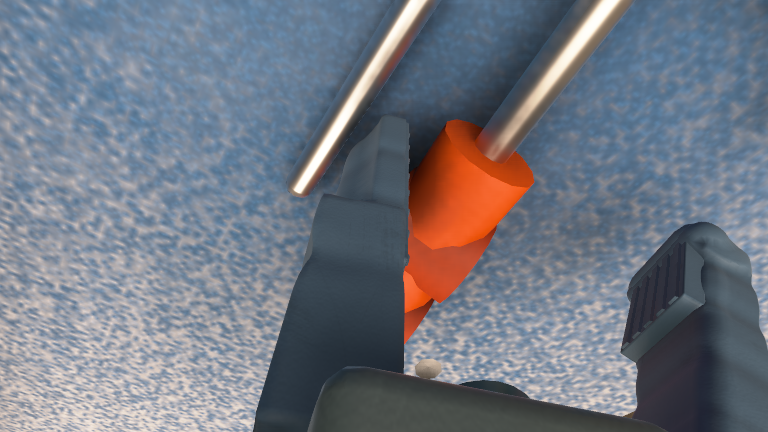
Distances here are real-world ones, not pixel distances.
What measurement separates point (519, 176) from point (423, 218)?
0.108 feet

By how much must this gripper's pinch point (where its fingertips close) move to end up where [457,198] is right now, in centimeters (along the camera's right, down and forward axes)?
(1.7, 1.5, -2.2)

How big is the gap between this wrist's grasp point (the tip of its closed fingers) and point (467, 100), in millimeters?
31

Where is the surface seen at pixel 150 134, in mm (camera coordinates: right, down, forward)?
(-87, -30, 155)

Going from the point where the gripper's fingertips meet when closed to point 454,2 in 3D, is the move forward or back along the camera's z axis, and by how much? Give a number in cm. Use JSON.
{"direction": "back", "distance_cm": 2.6}

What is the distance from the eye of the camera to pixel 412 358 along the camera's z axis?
237 millimetres

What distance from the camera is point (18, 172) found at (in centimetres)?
16.9

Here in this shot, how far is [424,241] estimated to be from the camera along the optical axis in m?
0.139

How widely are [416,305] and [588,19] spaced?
0.353 feet

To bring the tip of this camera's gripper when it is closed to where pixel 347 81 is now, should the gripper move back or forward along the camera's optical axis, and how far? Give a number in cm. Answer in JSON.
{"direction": "back", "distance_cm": 1.8}

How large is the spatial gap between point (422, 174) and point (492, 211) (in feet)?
0.083

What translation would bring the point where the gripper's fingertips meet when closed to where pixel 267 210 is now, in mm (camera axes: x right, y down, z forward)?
(-54, 18, 26)

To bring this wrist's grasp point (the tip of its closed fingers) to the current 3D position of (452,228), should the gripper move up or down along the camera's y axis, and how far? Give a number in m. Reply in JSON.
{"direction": "down", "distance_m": 0.024}

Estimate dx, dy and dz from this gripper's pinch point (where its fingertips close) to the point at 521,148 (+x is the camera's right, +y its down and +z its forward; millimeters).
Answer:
(45, -5, 2)

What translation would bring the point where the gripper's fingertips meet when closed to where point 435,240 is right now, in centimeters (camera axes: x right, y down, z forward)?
(1.2, 2.8, -1.3)

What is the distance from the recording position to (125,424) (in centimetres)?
30.6

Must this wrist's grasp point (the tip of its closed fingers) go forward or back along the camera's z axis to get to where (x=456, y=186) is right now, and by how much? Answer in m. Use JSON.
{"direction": "back", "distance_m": 0.024}

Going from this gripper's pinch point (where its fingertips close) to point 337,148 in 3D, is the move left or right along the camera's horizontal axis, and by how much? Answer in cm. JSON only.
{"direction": "left", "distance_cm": 2.1}

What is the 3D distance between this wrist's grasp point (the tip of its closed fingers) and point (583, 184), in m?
0.072

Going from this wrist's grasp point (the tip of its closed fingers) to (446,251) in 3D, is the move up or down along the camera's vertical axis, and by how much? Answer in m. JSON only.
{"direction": "down", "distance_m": 0.032}
